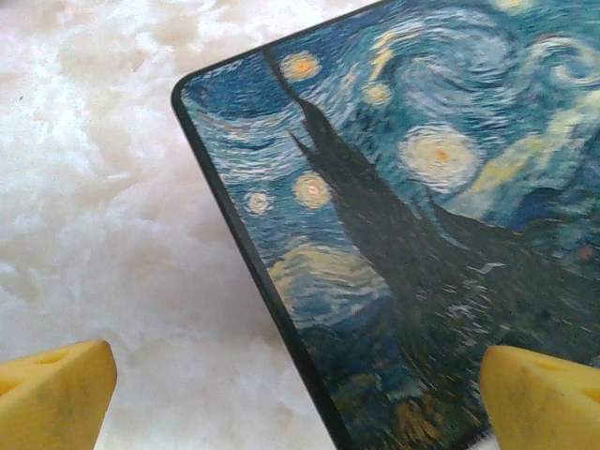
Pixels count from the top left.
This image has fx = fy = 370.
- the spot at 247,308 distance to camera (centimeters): 21.1
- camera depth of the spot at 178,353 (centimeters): 20.2
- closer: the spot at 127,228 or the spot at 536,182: spot at 536,182
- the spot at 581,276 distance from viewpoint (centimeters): 12.9
